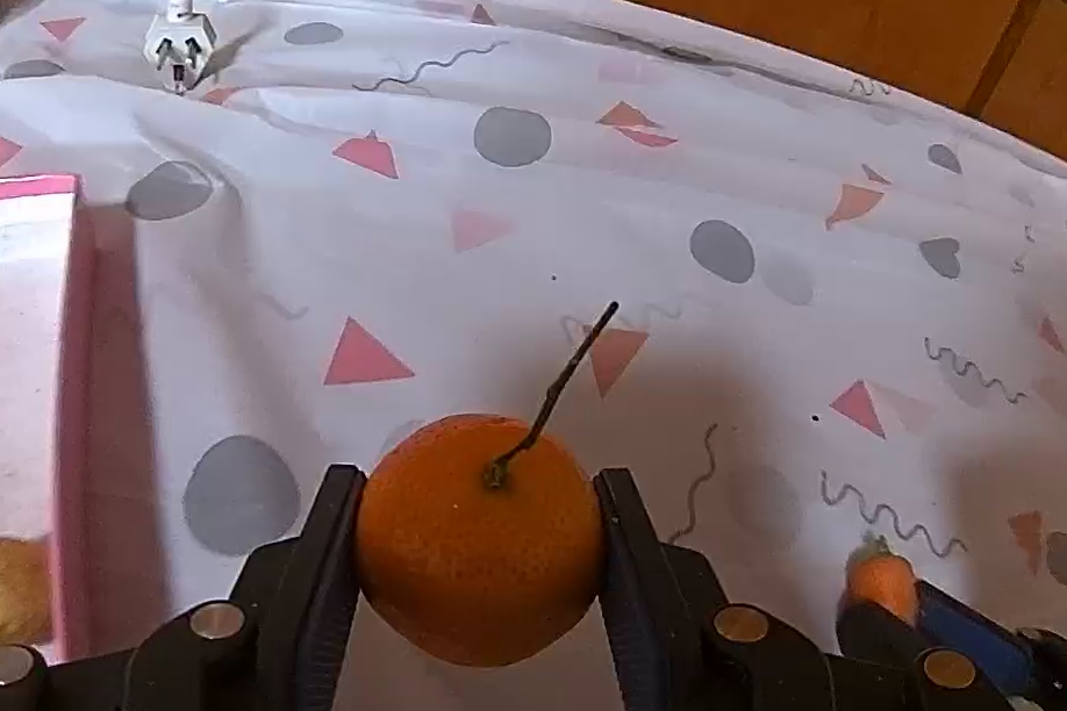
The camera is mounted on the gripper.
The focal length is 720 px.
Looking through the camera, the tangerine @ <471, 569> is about 9 cm away.
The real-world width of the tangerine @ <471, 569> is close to 4 cm.
